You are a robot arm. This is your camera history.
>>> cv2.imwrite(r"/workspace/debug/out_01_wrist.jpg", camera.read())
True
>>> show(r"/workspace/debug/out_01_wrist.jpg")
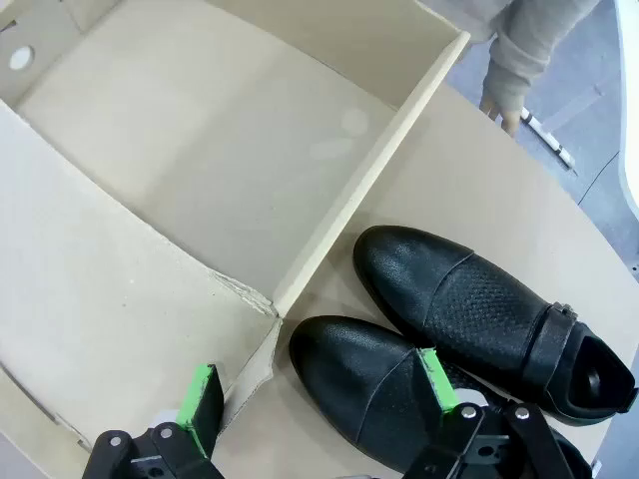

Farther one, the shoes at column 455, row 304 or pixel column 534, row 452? shoes at column 455, row 304
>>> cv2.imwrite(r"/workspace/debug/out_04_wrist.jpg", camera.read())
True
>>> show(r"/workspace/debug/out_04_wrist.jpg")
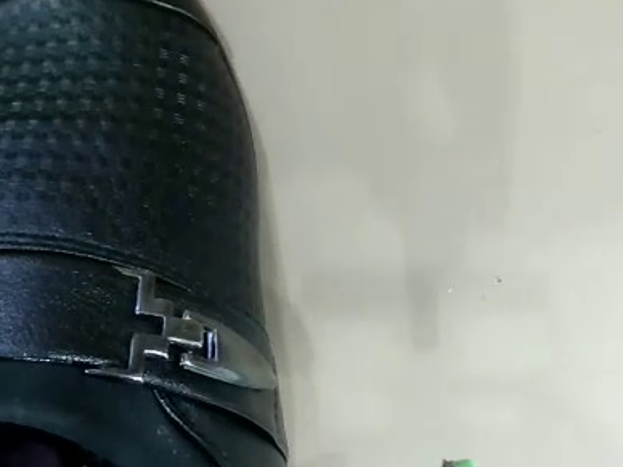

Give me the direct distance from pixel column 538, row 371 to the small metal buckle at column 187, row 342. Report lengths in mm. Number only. 129
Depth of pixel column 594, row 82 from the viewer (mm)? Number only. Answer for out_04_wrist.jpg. 176
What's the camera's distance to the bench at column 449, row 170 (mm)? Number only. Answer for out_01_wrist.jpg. 309
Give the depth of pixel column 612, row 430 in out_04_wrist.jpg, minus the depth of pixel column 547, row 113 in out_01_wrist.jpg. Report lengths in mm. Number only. -1310
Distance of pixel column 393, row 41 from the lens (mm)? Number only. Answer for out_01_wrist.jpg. 234
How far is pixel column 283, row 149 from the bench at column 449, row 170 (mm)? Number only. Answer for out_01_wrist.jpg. 149
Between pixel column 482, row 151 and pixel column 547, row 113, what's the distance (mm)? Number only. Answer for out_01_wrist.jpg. 1663
